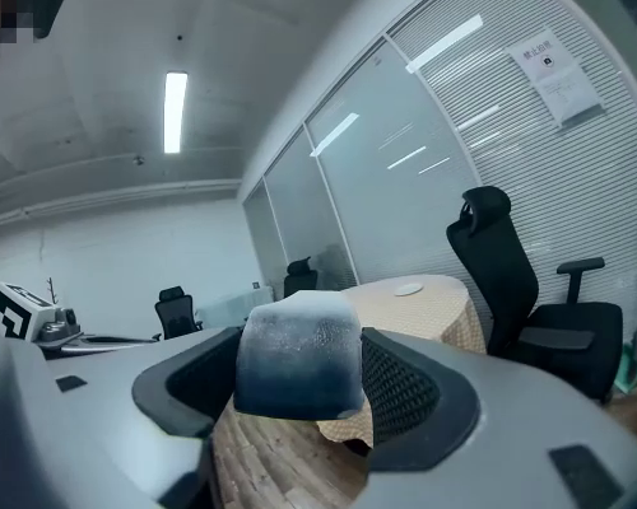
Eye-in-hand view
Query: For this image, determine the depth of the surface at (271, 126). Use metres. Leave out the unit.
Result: 2.04
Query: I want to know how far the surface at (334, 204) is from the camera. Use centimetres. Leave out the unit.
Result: 169
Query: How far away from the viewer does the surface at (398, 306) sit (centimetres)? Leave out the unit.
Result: 80
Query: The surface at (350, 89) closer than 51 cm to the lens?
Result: No
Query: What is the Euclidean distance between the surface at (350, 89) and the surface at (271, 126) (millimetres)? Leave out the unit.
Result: 1219
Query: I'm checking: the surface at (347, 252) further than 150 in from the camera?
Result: No
